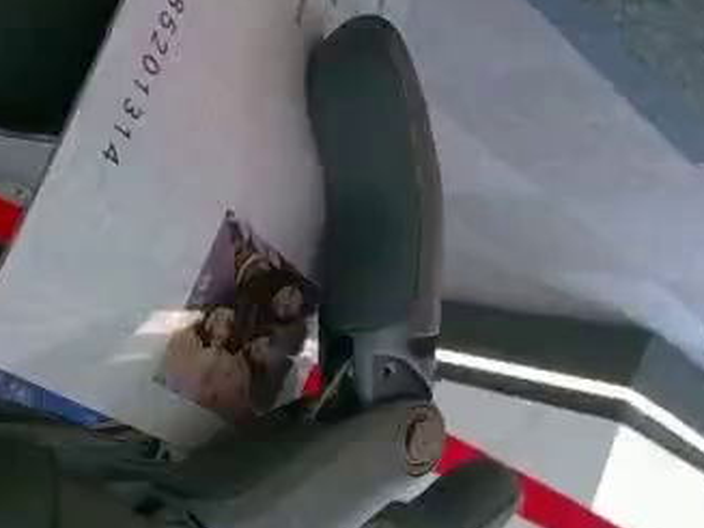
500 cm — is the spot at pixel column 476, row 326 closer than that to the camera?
Yes
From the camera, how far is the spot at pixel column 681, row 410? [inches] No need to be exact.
129 in
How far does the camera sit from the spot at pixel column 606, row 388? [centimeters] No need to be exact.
319 cm
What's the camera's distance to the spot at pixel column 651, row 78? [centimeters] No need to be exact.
169 cm
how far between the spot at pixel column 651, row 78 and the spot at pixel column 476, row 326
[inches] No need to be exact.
84 in
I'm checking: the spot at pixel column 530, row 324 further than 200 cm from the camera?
Yes
